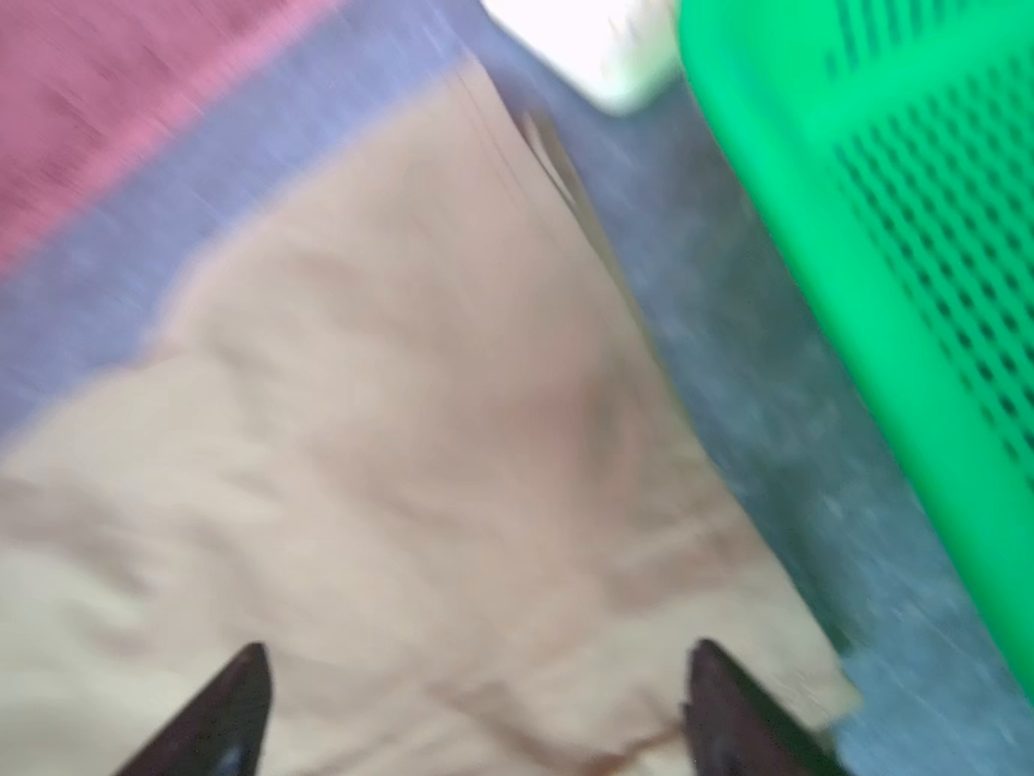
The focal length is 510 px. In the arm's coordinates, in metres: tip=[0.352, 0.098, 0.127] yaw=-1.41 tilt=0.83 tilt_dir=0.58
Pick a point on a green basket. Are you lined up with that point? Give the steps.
Green basket: pixel (954, 104)
Going straight down, the gripper lands at: (589, 605)
Error right in the image ≈ 0.147 m
Error up in the image ≈ 0.170 m
Image right, in the arm's axes = (cos(yaw), sin(yaw)) = (cos(-1.41), sin(-1.41)) = (0.160, -0.987)
Image up, in the arm's axes = (-sin(yaw), cos(yaw)) = (0.987, 0.160)
Move = error right * image right + error up * image up = 0.147 * (0.160, -0.987) + 0.170 * (0.987, 0.160) = (0.191, -0.118) m
New position = tip + move = (0.352, 0.098) + (0.191, -0.118) = (0.543, -0.020) m
Length of the move = sqrt(0.191^2 + (-0.118)^2) = 0.225 m
Lined up (within 0.02 m)? 0.225 >= 0.02, so no
